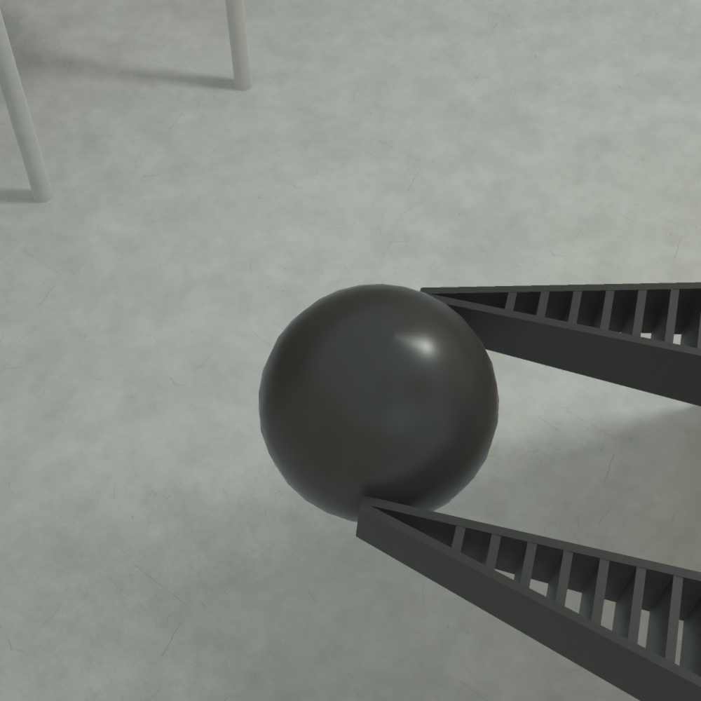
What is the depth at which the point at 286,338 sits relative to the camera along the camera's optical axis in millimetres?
324

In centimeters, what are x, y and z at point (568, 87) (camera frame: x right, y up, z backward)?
(34.8, 42.1, -193.1)

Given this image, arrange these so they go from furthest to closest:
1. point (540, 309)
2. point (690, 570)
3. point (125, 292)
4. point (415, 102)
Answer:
1. point (415, 102)
2. point (125, 292)
3. point (540, 309)
4. point (690, 570)

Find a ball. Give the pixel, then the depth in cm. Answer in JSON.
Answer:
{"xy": [378, 400], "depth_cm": 30.3}

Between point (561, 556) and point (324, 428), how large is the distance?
0.223ft

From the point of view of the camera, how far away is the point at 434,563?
0.31m

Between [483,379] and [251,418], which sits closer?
[483,379]

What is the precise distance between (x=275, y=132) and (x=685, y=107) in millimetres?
643

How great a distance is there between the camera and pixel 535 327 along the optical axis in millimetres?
346

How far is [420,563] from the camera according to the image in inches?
12.30

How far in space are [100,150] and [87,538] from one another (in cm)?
68.9

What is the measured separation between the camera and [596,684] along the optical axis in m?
1.29

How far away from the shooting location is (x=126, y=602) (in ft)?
4.48

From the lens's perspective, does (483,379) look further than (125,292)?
No

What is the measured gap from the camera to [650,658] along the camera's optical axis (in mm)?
286

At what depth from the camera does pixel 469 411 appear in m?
0.31

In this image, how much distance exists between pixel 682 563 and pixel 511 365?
0.34 metres

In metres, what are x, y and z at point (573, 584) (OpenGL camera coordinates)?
(0.058, -0.061, -0.316)
